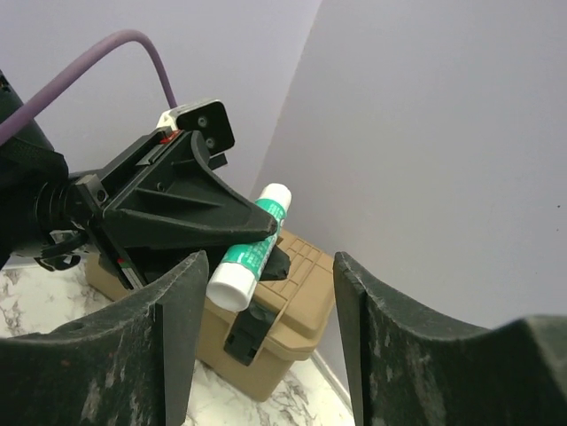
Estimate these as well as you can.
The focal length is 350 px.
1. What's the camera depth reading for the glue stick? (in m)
0.142
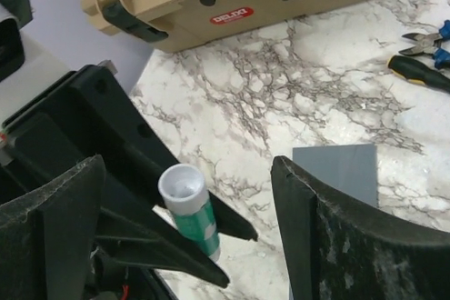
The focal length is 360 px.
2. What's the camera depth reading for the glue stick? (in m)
0.153
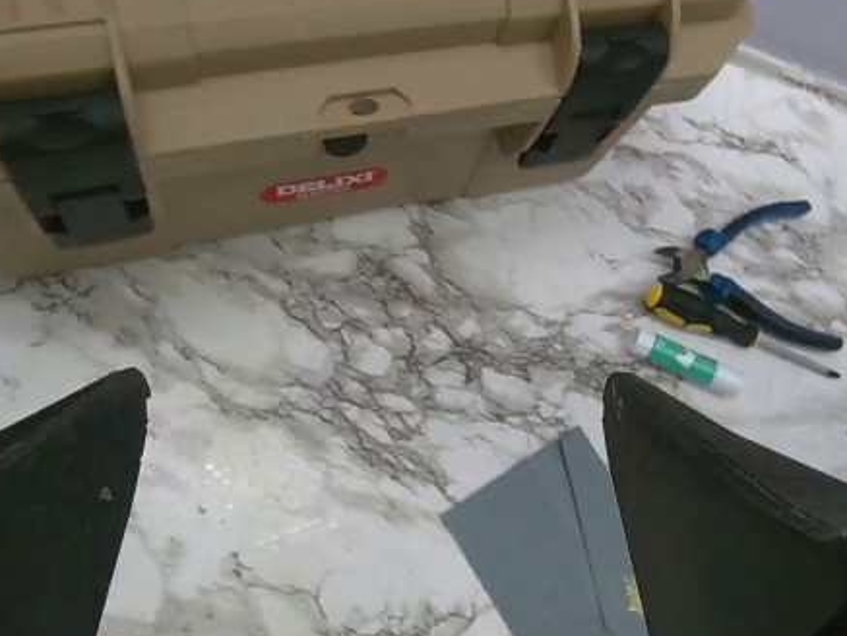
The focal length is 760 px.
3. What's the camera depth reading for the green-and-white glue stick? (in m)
0.530
